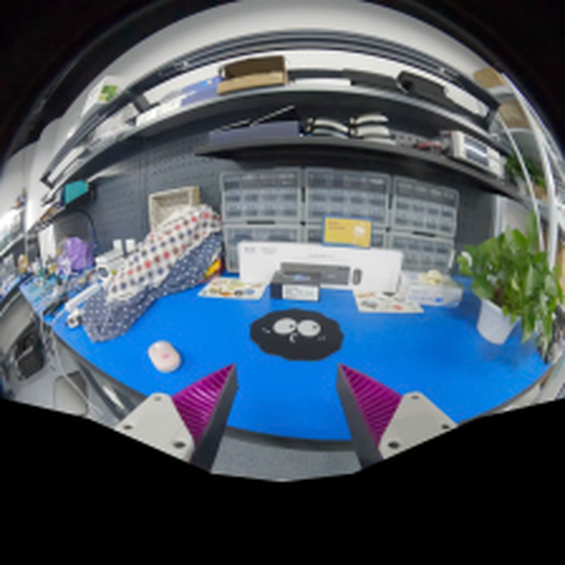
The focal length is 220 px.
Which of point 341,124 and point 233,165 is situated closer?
point 341,124

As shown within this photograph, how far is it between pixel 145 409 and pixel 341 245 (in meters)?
0.66

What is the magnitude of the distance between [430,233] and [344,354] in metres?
0.56

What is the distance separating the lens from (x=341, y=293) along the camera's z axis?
68.9 centimetres

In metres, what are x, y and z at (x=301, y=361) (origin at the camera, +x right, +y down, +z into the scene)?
(0.036, 0.158, 0.414)

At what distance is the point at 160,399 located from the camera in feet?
0.29

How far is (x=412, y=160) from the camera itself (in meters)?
0.52

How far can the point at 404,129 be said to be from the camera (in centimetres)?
62.5

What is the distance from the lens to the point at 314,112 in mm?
669

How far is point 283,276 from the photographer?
0.68 m

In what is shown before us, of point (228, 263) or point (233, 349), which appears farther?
point (228, 263)

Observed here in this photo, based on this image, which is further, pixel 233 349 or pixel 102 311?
pixel 102 311

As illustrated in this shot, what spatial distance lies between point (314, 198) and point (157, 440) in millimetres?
724

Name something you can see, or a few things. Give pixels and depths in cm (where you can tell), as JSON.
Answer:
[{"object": "checked sleeve", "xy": [147, 263], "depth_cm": 61.4}, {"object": "small pinkish mouse", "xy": [165, 356], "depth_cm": 36.5}, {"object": "green plant", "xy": [515, 278]}, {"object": "round black mat", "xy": [298, 334], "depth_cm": 49.9}, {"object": "blue table cover", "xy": [379, 349], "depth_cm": 43.5}]

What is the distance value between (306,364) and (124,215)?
1303mm

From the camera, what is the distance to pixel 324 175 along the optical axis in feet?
2.11

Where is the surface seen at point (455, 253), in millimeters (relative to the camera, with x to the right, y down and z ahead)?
(782, -128, 766)

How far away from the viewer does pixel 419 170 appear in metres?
0.68
